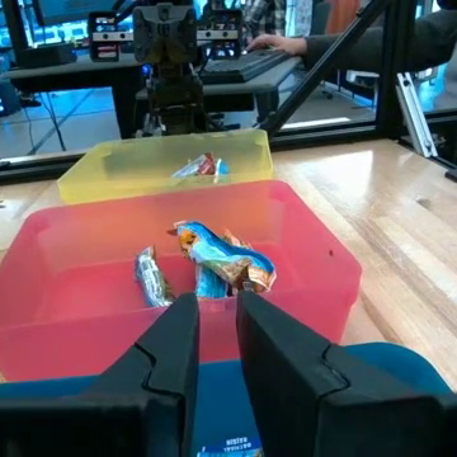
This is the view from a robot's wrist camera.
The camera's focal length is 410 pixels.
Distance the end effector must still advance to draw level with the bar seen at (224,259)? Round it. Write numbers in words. nineteen centimetres
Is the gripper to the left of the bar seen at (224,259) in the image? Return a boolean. true
